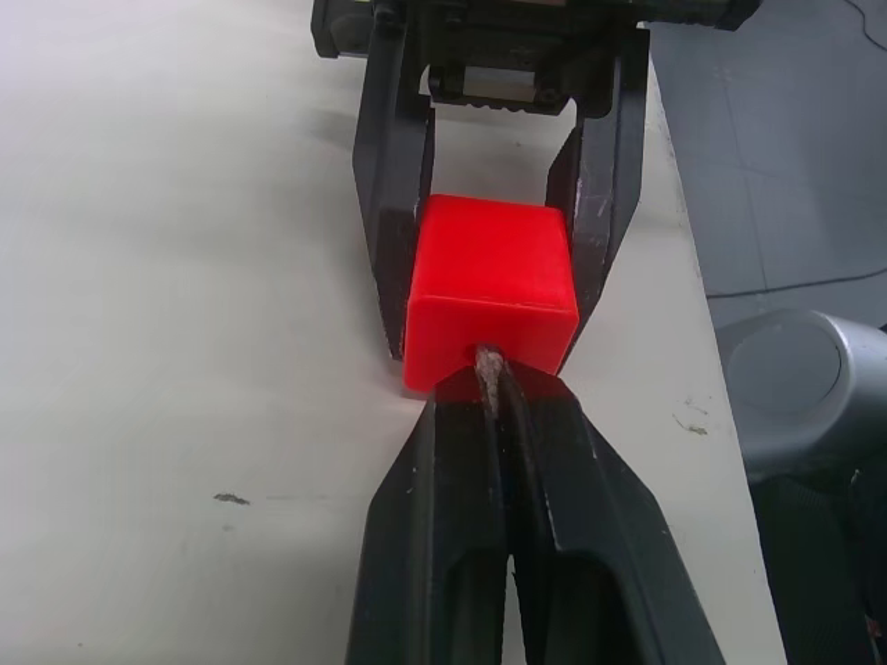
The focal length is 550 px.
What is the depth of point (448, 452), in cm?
6.6
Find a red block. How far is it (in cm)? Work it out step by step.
Pixel: (491, 273)
Endpoints: (410, 291), (576, 306)
Size in the image = sqrt((576 - 410)**2 + (306 - 291)**2) = 167 px
True size ~ 3.0 cm
Distance from the camera = focal length * true size / size in the image = 550 * 3.0 / 167 = 9.9 cm
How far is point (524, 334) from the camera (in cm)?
10.0
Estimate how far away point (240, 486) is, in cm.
10.6
